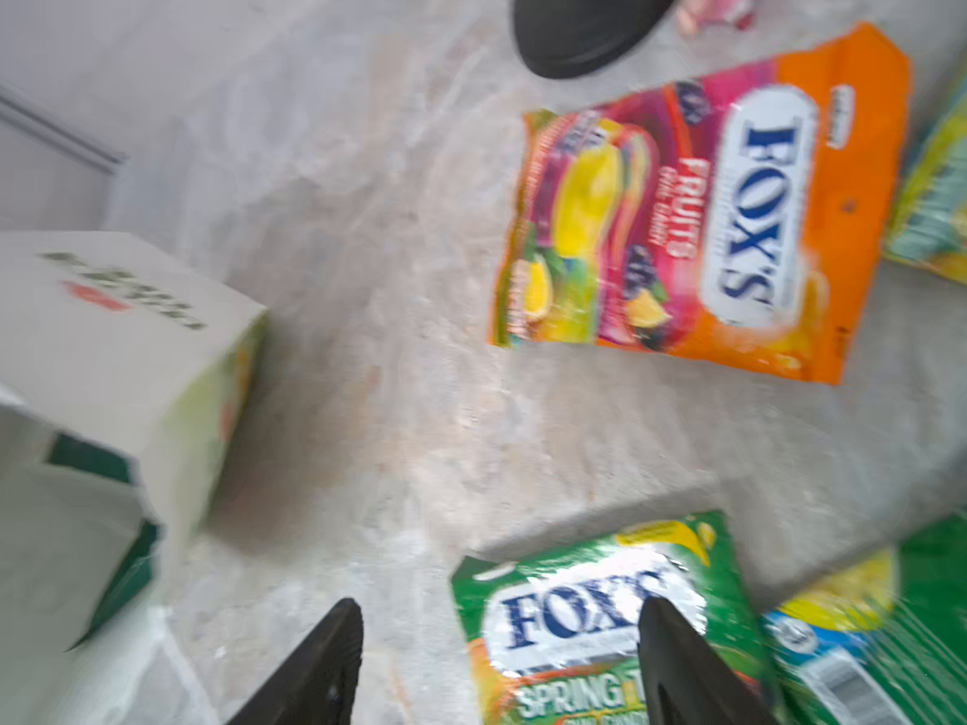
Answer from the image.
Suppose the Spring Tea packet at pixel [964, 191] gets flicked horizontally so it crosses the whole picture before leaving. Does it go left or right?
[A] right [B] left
B
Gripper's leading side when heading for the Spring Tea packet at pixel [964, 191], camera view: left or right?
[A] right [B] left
A
